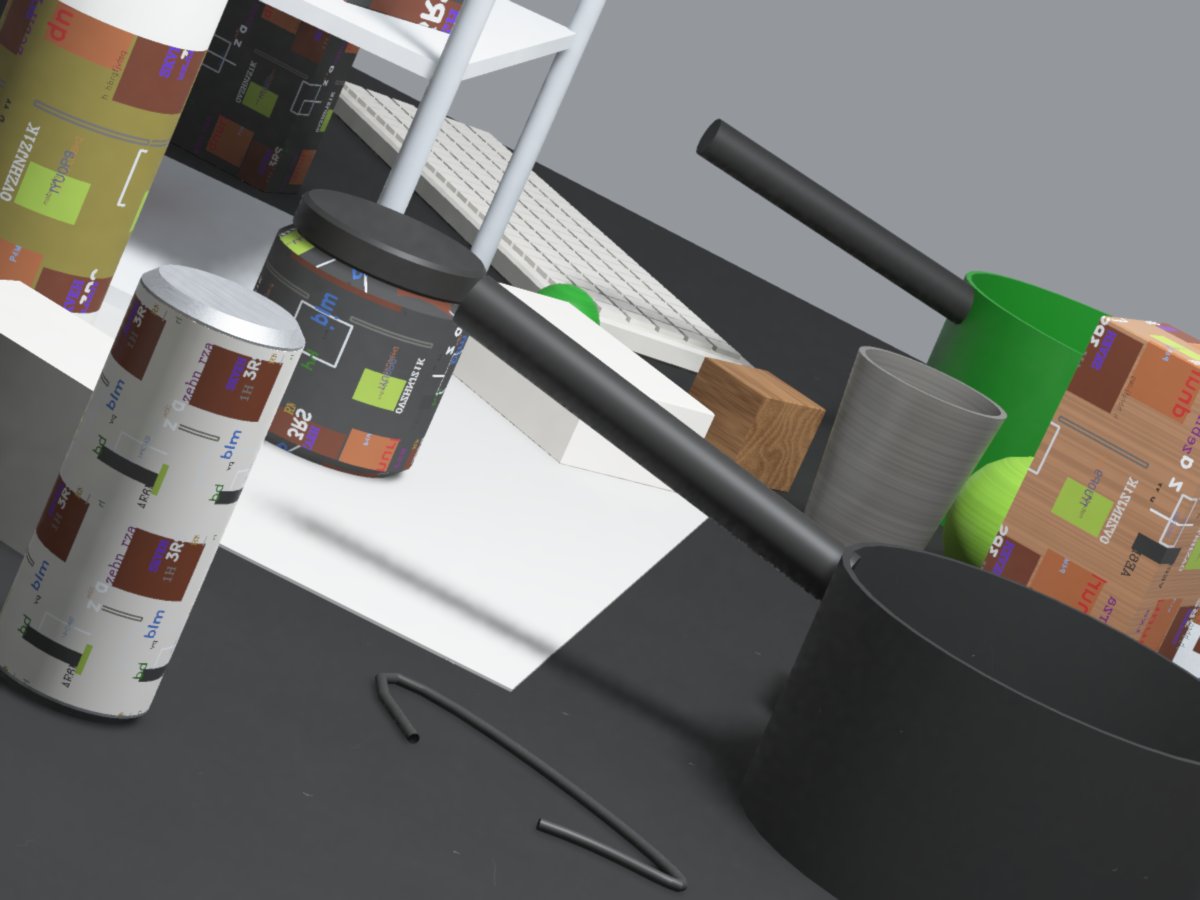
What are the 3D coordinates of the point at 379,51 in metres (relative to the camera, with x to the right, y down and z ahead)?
(-0.094, -0.170, 1.542)

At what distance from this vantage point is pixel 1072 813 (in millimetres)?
1216

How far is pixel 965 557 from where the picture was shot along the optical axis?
1728mm

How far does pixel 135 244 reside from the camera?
1671mm

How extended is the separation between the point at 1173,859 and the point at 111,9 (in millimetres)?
492

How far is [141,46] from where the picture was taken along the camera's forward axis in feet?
4.394

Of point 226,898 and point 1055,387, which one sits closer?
point 226,898

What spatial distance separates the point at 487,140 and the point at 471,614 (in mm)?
993

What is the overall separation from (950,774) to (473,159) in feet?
3.542

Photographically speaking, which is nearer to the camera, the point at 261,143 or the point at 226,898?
the point at 226,898

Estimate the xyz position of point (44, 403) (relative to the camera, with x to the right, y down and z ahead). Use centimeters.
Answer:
(-18.6, -1.6, 121.2)

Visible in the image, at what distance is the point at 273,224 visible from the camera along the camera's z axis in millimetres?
1842

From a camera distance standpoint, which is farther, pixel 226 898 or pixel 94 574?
pixel 94 574

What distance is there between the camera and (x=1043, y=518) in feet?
4.866

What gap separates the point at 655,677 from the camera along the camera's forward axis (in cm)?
140.0

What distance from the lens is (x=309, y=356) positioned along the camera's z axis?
1.463m

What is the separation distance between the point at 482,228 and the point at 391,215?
1.135 feet
